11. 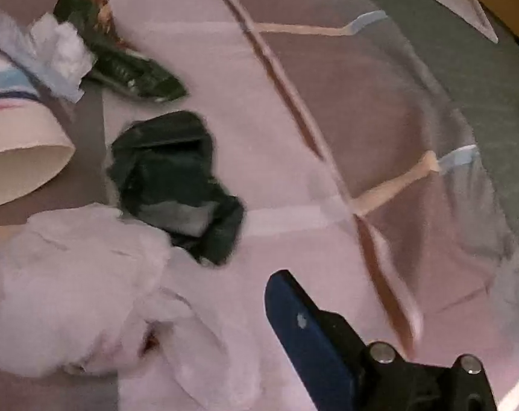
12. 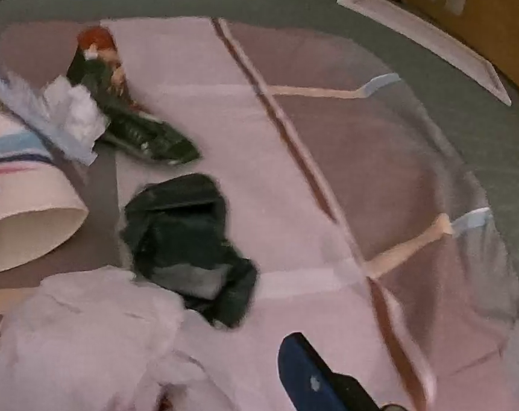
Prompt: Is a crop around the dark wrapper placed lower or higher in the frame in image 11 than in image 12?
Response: higher

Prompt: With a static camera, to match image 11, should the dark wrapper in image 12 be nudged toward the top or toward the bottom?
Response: toward the top

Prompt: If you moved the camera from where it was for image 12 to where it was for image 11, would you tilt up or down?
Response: down

